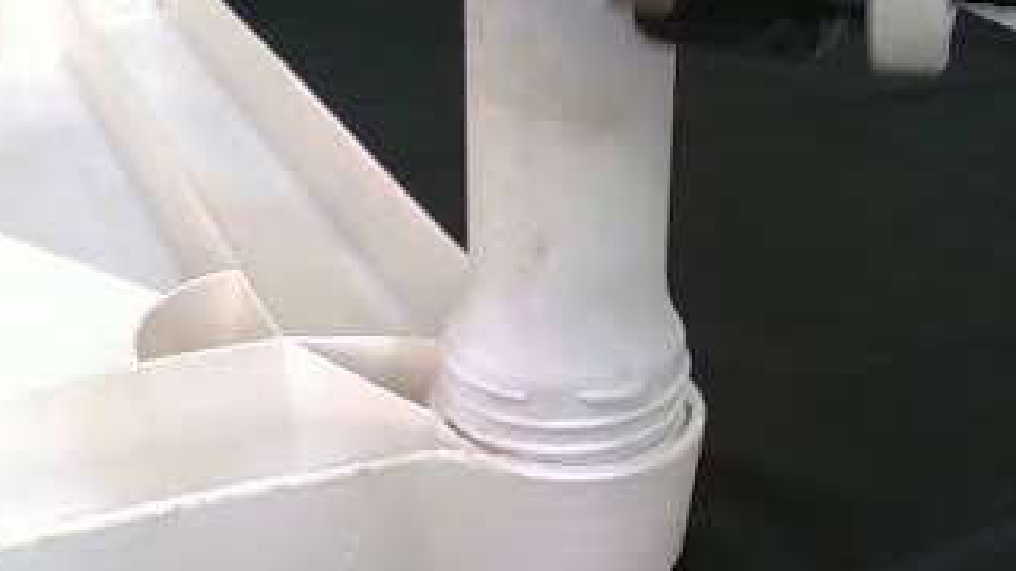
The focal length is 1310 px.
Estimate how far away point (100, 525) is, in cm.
21.3
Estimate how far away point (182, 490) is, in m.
0.246
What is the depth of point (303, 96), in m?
0.377
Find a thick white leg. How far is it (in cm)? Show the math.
Location: (569, 372)
Opposite edges: (471, 212), (668, 212)
Span in the image = 668 - 471 = 197 px
Actual span ≈ 3.5 cm
Depth = focal length * actual span / span in the image = 1310 * 3.5 / 197 = 23.3 cm
